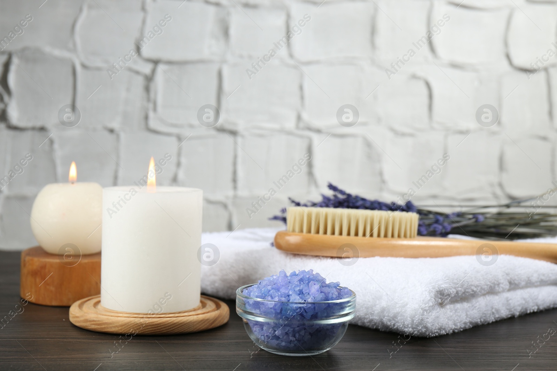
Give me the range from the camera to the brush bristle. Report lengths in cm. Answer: Looks like 61.6 cm.
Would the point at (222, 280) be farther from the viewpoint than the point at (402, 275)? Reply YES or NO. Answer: YES
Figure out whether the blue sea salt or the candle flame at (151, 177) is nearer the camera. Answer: The blue sea salt, it seems.
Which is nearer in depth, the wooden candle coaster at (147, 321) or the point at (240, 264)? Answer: The wooden candle coaster at (147, 321) is nearer the lens.
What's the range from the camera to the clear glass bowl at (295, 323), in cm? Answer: About 48.2 cm from the camera.
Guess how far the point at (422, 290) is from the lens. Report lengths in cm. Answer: That's 52.5 cm.
